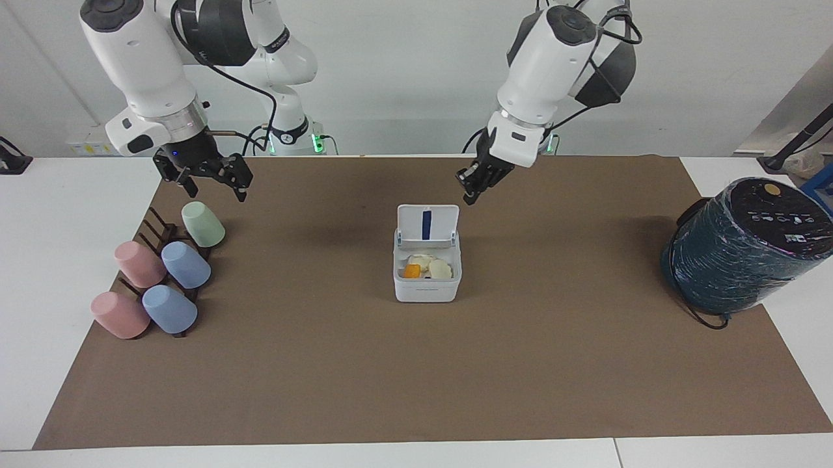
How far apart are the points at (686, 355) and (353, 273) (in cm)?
79.2
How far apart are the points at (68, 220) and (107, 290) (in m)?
0.292
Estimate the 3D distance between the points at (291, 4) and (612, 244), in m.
1.365
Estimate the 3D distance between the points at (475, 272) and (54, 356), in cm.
95.6
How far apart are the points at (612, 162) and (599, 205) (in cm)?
19.3
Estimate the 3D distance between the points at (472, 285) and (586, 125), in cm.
137.5
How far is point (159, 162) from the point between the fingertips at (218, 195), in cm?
11.0
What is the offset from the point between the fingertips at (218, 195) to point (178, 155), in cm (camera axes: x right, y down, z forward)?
0.7, -4.8, -13.5
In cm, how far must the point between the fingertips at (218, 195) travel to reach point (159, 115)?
21.8
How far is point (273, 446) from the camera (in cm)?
77.3
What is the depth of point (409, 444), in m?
0.780
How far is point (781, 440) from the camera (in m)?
0.805
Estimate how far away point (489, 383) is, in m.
0.852
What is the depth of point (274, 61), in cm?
107.6
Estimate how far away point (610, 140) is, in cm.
205.8
